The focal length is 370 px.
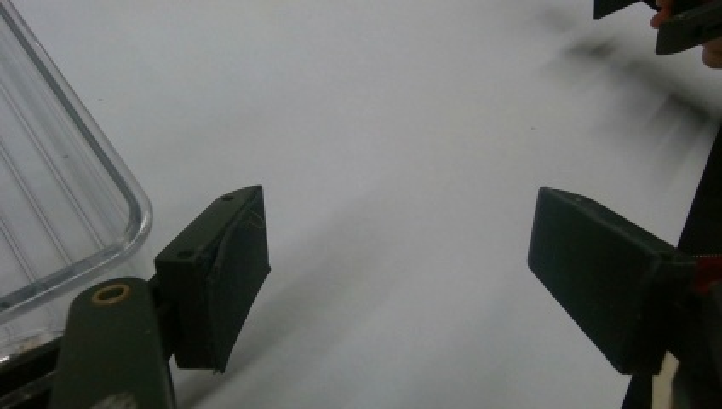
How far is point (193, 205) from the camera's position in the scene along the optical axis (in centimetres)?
15.0

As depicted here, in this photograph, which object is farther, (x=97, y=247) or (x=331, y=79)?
(x=331, y=79)

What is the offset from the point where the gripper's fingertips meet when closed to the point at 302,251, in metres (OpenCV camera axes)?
(-0.034, 0.017, 0.042)

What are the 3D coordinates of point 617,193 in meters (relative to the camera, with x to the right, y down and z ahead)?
(0.166, -0.007, 0.238)

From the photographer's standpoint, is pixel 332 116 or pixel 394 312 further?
pixel 332 116

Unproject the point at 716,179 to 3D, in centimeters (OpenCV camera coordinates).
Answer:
(27.4, -1.9, 28.3)

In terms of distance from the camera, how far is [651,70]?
35.0 centimetres

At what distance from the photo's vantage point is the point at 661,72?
1.164 feet

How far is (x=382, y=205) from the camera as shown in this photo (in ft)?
0.582

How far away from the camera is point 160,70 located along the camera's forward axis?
7.07 inches

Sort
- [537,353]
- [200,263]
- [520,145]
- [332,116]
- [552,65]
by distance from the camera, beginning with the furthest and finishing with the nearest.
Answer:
[552,65] → [520,145] → [332,116] → [537,353] → [200,263]

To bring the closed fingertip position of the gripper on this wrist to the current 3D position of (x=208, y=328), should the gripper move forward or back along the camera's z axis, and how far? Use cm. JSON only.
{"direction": "back", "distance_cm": 4.4}

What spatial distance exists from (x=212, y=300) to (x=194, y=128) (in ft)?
0.406

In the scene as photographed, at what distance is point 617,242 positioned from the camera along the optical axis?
7.3 centimetres

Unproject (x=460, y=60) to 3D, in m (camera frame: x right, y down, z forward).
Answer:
(0.071, -0.103, 0.262)

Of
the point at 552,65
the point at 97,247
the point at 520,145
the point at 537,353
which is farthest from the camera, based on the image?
the point at 552,65

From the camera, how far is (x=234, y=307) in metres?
0.078

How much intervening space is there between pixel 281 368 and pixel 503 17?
0.326m

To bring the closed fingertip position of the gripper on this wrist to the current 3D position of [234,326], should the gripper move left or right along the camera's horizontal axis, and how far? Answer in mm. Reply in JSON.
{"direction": "left", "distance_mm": 37}

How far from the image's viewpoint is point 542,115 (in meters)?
0.259

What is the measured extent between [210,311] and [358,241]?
0.100 meters

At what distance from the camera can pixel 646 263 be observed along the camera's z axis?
0.220 ft

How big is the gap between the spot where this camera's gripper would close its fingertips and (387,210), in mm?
65

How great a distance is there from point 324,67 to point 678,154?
283mm

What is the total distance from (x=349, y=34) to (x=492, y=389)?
0.702ft

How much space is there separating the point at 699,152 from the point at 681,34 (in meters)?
0.113

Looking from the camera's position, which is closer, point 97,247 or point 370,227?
point 97,247
